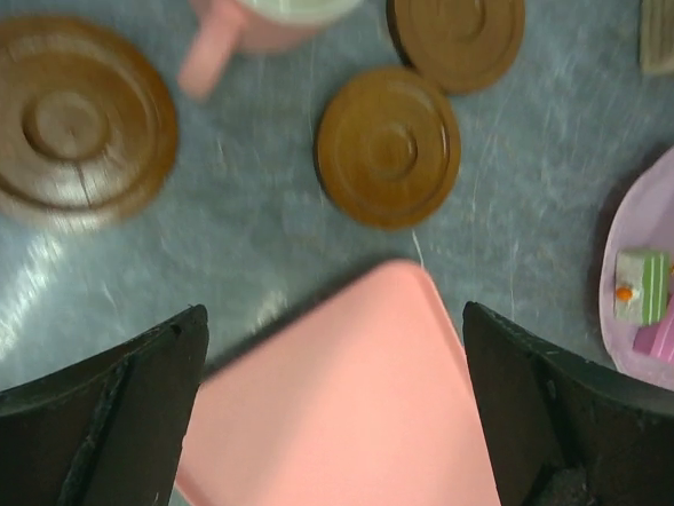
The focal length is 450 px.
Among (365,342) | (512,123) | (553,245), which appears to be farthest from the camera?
(553,245)

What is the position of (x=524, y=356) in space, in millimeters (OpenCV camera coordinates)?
(41, 22, 96)

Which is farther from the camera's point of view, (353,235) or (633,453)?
(353,235)

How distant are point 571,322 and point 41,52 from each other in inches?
17.50

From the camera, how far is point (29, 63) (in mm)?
223

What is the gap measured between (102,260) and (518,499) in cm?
24.2

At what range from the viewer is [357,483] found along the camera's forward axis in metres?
0.348

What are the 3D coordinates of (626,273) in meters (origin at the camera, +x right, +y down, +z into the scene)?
(0.264, 0.018, 0.403)

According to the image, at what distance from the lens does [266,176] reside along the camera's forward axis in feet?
0.938

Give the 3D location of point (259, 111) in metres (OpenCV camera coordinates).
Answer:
(-0.048, -0.087, 0.277)

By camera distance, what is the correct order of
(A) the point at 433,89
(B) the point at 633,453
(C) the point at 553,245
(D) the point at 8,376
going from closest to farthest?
(B) the point at 633,453 → (D) the point at 8,376 → (A) the point at 433,89 → (C) the point at 553,245

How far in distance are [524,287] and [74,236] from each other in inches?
13.34

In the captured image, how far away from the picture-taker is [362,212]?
1.000 feet

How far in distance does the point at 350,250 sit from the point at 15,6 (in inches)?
9.02

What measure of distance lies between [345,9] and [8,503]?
7.51 inches

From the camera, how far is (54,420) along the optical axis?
0.071 m

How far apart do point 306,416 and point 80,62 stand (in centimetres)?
25.9

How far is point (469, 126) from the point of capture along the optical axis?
0.337m

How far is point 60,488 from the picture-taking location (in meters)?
0.072

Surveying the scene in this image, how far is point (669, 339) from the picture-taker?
0.421 metres

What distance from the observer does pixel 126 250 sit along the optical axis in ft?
0.860

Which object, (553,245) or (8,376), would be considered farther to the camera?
(553,245)

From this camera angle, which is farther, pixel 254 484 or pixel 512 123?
pixel 512 123
